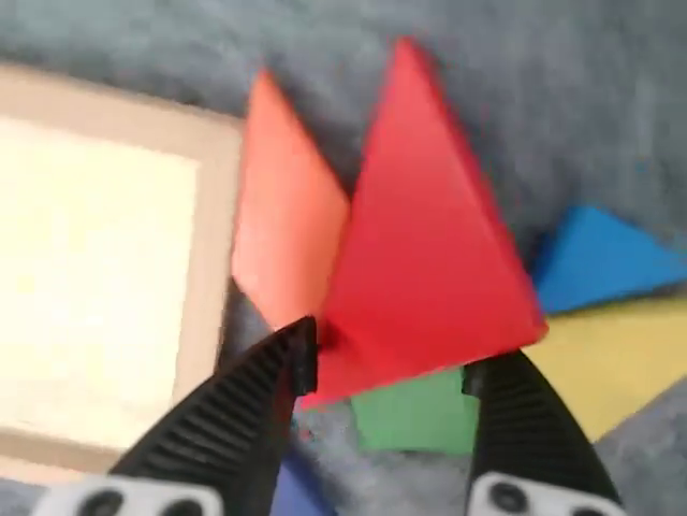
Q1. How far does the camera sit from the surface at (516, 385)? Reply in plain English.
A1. From the lens, the surface at (516, 385) is about 104 millimetres away.

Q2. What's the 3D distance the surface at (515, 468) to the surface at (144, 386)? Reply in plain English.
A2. In the real scene, the surface at (515, 468) and the surface at (144, 386) are separated by 110 millimetres, point to point.

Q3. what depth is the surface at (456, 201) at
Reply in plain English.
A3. The range from the camera to the surface at (456, 201) is 92 millimetres.

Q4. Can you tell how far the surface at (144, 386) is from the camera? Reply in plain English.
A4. The range from the camera to the surface at (144, 386) is 147 millimetres.

